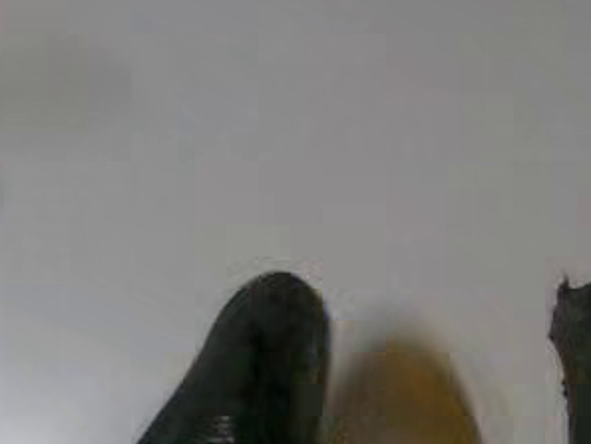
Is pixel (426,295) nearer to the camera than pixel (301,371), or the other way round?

The nearer one is pixel (301,371).

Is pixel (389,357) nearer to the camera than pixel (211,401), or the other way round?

The nearer one is pixel (211,401).

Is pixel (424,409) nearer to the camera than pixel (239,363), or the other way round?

The nearer one is pixel (239,363).

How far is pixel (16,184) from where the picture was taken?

I'd say 0.262 m.

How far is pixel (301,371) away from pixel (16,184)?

Approximately 0.198 m.

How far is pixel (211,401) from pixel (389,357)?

The distance is about 0.132 m.

